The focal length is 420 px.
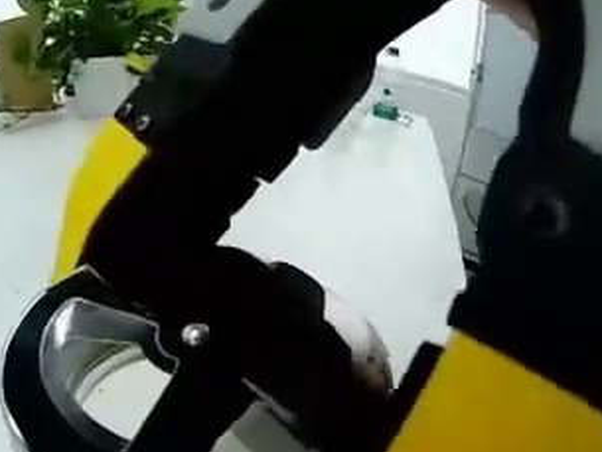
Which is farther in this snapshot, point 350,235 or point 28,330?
point 350,235

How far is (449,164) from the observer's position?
78.26 inches

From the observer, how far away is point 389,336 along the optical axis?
0.863 feet

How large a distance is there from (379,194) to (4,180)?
1.536 feet

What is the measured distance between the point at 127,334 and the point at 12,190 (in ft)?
1.435

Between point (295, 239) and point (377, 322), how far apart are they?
0.386ft

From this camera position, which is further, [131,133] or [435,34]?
[435,34]

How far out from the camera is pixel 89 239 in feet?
0.213

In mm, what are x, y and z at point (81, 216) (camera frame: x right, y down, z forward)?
(-39, -3, 68)

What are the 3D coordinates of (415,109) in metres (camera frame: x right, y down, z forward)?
(0.585, -0.589, 1.967)

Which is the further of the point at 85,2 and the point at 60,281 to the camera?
the point at 85,2

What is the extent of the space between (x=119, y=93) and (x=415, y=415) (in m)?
0.852

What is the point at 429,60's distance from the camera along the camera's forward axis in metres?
1.996

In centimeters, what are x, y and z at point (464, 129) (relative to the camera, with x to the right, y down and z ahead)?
(81.9, -50.0, 190.7)

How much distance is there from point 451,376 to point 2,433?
0.193 metres

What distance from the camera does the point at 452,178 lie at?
6.562 feet

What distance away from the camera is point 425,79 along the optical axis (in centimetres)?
191.7

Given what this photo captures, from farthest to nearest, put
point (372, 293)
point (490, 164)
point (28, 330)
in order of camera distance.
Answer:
point (490, 164), point (372, 293), point (28, 330)

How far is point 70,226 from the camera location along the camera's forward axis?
0.069 metres

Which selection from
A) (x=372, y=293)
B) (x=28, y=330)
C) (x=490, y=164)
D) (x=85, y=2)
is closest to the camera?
(x=28, y=330)

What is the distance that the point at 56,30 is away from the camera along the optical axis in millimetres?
682

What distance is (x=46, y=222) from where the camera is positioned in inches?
12.66
